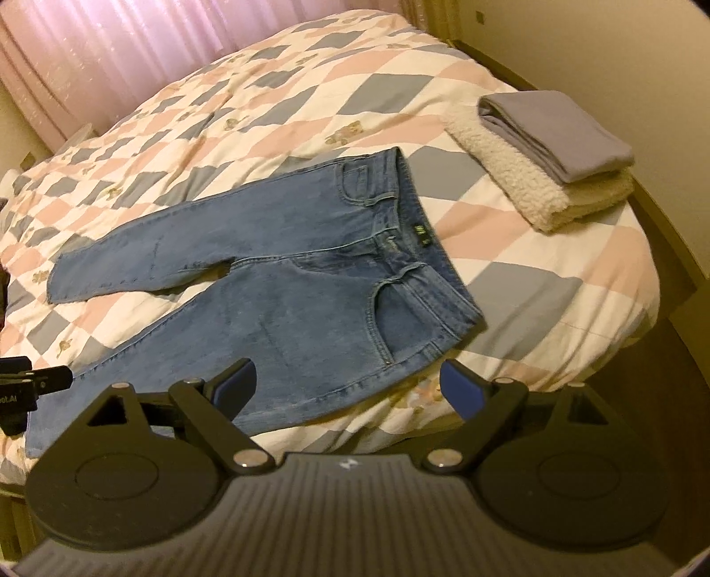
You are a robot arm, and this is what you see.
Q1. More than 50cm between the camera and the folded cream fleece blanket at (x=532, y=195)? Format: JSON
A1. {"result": false}

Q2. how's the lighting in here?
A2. warm and soft, brighter by the curtain

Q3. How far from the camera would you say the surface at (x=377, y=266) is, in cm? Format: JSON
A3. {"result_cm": 44.0}

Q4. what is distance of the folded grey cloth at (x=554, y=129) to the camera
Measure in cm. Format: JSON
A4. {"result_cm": 37.1}

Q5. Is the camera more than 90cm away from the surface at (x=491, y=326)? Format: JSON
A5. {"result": false}

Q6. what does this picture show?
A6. a pair of blue jeans is laid out on a bed with diamond-patterned bedding, with two folded cloths near the edge and a black gripper in the foreground.

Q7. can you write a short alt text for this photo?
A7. a robot gripper in front of jeans spread on a patterned bed.

